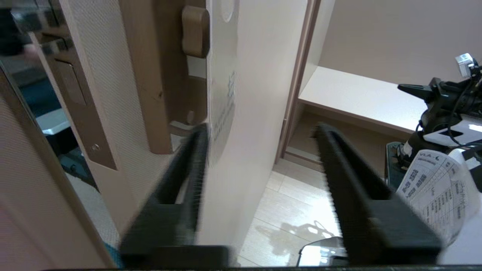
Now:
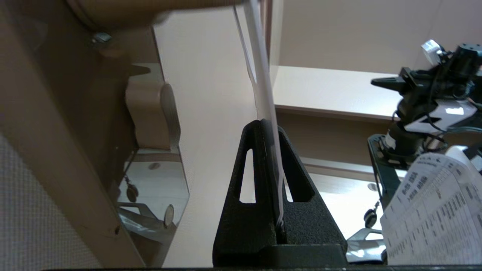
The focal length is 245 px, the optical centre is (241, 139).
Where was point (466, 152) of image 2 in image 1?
[464, 154]
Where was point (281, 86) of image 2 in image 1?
[313, 84]
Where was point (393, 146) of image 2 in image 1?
[409, 154]
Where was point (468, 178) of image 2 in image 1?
[459, 176]
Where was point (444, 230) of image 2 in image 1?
[429, 222]
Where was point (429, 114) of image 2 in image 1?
[450, 127]
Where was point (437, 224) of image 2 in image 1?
[425, 217]
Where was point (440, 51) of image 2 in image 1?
[472, 64]
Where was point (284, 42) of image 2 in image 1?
[328, 43]
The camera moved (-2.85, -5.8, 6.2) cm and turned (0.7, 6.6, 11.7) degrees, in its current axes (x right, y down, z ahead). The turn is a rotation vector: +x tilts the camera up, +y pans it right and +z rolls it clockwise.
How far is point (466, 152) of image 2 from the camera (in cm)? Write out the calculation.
Same point in image 1: (464, 154)
Lens distortion: small
Corrected for the turn = (464, 154) rotated by (-0.7, -6.6, -11.7) degrees = (416, 117)
Shift in x = 416 - 466 = -50 px
Pixels from centre = 416 - 241 = 175 px
Depth = (focal length × move right - pixels from centre × move ahead) / shift = (245 × (-2.85) - 175 × 6.2) / (-50) = (-698.25 - 1085) / (-50) = -1783.25 / (-50) = 35.7 cm
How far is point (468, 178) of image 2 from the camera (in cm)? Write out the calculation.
Same point in image 1: (459, 176)
Lens distortion: small
Corrected for the turn = (459, 176) rotated by (-0.7, -6.6, -11.7) degrees = (416, 137)
Shift in x = 416 - 468 = -52 px
Pixels from centre = 416 - 241 = 175 px
Depth = (focal length × move right - pixels from centre × move ahead) / shift = (245 × (-2.85) - 175 × 6.2) / (-52) = (-698.25 - 1085) / (-52) = -1783.25 / (-52) = 34.3 cm
